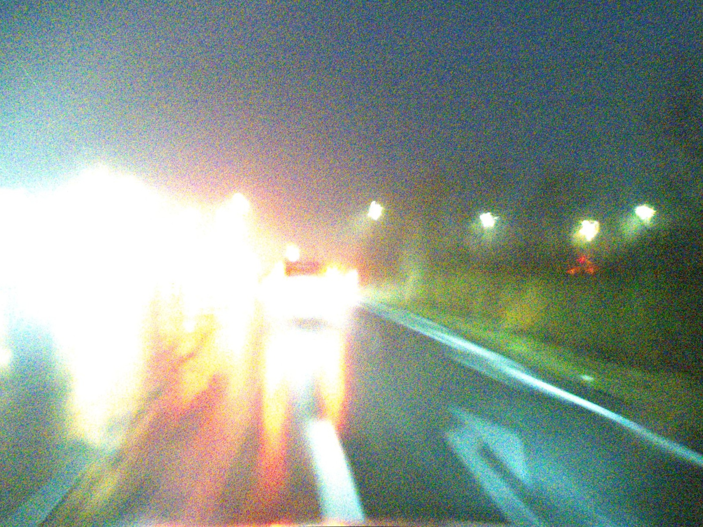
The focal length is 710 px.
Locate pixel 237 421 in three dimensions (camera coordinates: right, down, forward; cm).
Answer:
(-107, 142, 666)

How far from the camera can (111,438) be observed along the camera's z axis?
6116mm

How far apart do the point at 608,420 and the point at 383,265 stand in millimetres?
29233

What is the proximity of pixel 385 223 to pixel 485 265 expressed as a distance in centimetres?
1719

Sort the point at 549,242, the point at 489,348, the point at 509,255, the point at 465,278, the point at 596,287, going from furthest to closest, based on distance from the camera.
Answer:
1. the point at 465,278
2. the point at 509,255
3. the point at 549,242
4. the point at 596,287
5. the point at 489,348

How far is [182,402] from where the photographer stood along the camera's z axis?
304 inches

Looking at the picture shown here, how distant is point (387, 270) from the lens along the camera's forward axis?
36619mm

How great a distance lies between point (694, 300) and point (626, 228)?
263cm

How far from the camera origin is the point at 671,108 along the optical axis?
44.5ft

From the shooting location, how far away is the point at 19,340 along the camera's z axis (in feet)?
99.4

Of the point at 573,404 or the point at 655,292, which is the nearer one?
the point at 573,404

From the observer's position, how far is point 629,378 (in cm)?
971

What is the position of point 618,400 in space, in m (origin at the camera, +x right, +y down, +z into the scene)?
(3.03, 1.48, 8.06)

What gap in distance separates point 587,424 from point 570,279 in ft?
40.2

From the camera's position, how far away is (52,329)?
30922 mm

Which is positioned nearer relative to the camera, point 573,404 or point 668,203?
point 573,404

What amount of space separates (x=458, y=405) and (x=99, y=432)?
353cm

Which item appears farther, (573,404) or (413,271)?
(413,271)

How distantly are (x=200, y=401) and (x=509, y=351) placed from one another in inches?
258

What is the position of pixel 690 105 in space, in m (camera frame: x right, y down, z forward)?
(6.75, -2.99, 14.08)

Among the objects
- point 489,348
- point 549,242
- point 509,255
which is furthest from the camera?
point 509,255

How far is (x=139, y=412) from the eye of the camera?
23.5ft

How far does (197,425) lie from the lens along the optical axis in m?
6.66
